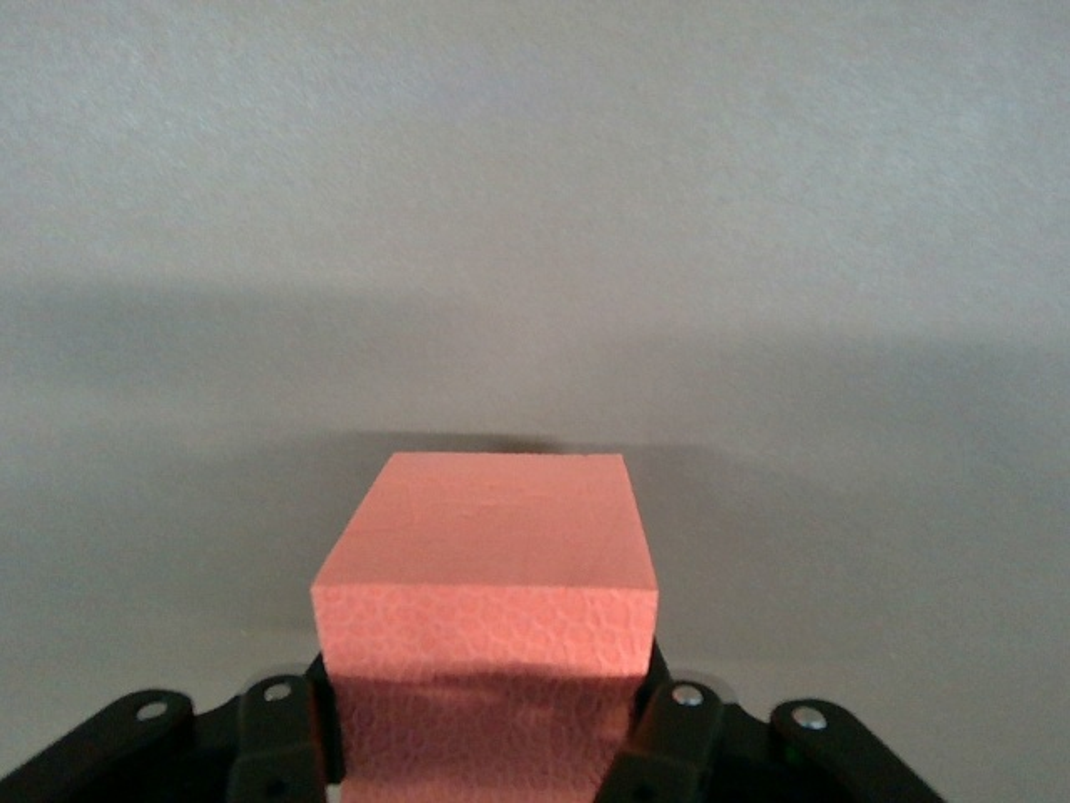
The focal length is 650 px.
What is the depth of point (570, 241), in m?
0.193
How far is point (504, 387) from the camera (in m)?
0.205
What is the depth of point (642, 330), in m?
0.199
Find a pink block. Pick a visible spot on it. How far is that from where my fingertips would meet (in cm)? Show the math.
Where the fingertips would meet: pixel (499, 653), depth ≈ 16.4 cm
Pink block: pixel (485, 593), depth ≈ 11.1 cm
Forward = object depth − fingertip depth = 11.1 − 16.4 = -5.3 cm
Right of the fingertips ≈ 0.1 cm
Down from the fingertips ≈ -3.1 cm
Straight-line distance = √(forward² + right² + down²) = √((-5.3)² + 0.1² + (-3.1)²) = 6.1 cm
